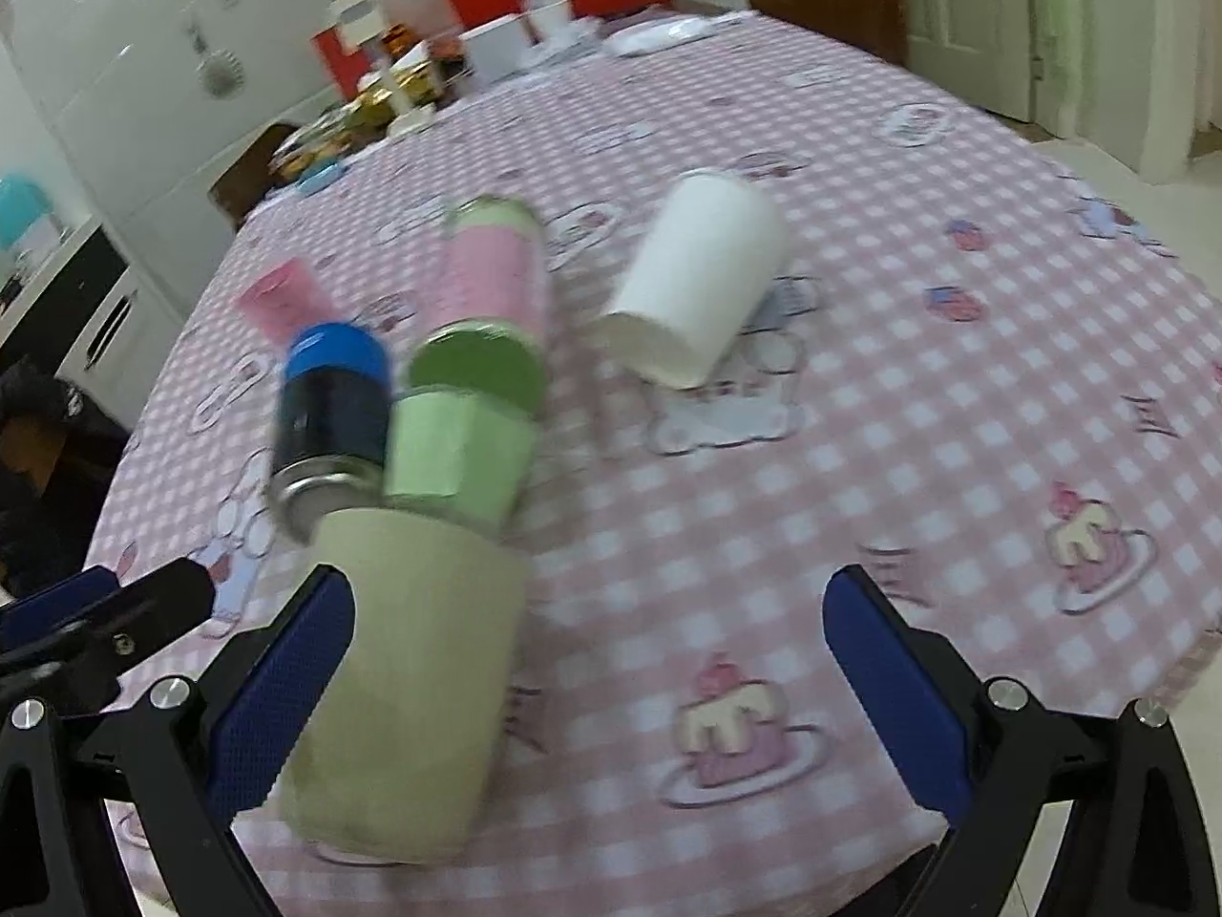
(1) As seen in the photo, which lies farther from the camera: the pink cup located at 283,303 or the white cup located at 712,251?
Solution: pink cup
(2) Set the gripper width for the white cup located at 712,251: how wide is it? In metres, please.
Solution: 0.059
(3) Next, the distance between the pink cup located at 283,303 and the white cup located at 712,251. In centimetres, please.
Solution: 29.0
